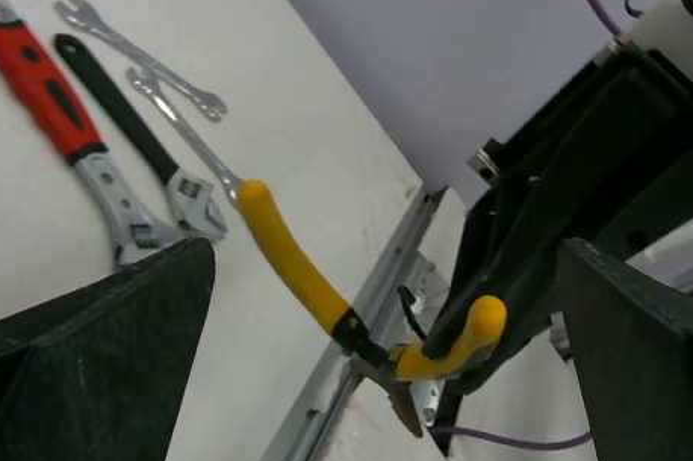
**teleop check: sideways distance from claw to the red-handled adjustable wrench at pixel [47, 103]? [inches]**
left: 8.9 in

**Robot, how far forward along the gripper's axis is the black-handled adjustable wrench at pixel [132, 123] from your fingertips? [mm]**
232 mm

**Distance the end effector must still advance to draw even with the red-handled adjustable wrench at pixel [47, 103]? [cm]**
19.9 cm

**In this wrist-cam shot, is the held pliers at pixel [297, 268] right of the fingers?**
nope

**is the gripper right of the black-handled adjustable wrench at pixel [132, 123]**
yep

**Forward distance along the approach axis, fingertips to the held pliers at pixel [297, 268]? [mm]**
39 mm

